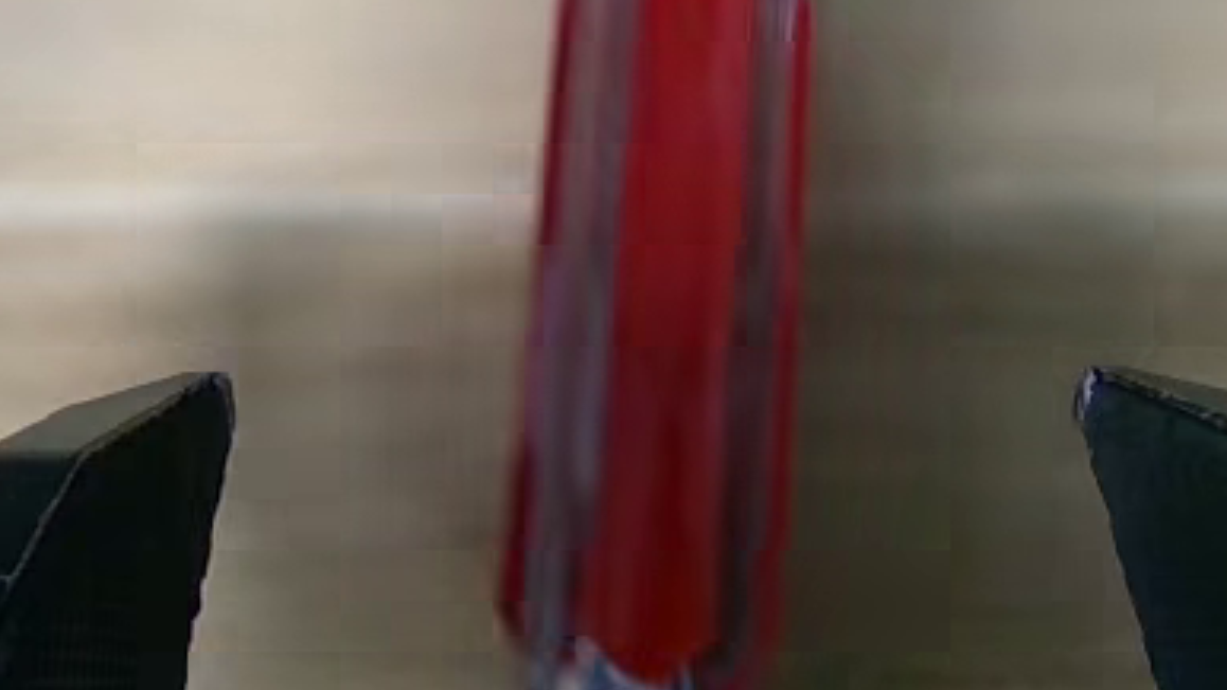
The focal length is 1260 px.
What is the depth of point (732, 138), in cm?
10.4
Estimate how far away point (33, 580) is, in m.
0.067
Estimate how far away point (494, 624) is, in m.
0.114
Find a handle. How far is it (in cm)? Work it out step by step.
Position in the image: (656, 456)
Edge pixels: (512, 476), (788, 496)
Apparent size = √((788 − 512)² + (496 − 476)²) = 277 px
Actual size ≈ 2.3 cm
Distance from the camera = focal length × actual size / apparent size = 1260 × 2.3 / 277 = 10.5 cm
